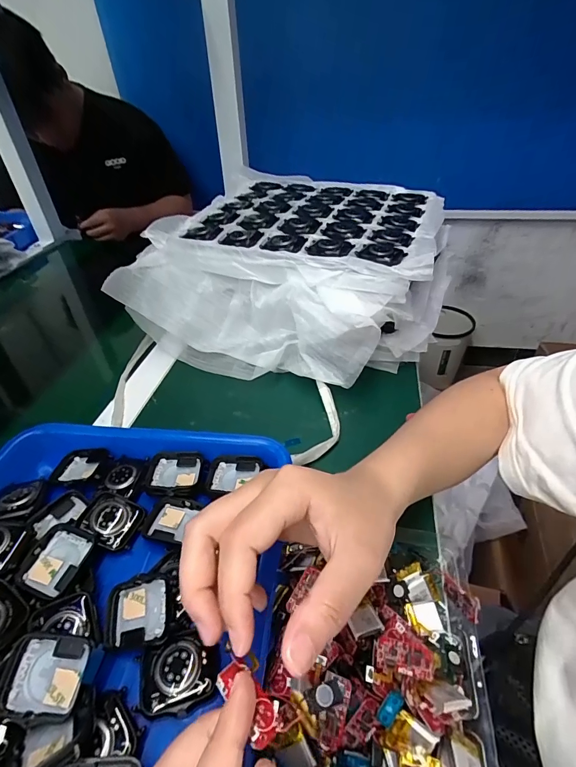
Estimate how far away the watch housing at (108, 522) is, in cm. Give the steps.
Endpoints: (129, 500), (100, 546)
Real span: about 4.0 cm
Span in the image = sqrt((129 - 100)^2 + (546 - 500)^2) = 54 px
Focal length: about 380 px
Depth = focal length * real span / span in the image = 380 * 4.0 / 54 = 28.1 cm
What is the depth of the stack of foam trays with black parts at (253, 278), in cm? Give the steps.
Endpoints: (105, 280), (439, 315)
Real span: about 42.9 cm
Span in the image = sqrt((439 - 105)^2 + (315 - 280)^2) = 336 px
Depth = focal length * real span / span in the image = 380 * 42.9 / 336 = 48.5 cm
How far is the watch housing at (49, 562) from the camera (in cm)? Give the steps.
Endpoints: (81, 530), (30, 594)
Real span: about 5.3 cm
Span in the image = sqrt((81 - 30)^2 + (594 - 530)^2) = 82 px
Depth = focal length * real span / span in the image = 380 * 5.3 / 82 = 24.6 cm
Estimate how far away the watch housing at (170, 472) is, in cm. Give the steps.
Endpoints: (145, 475), (200, 475)
Real span: about 4.4 cm
Span in the image = 200 - 145 = 55 px
Depth = focal length * real span / span in the image = 380 * 4.4 / 55 = 30.4 cm
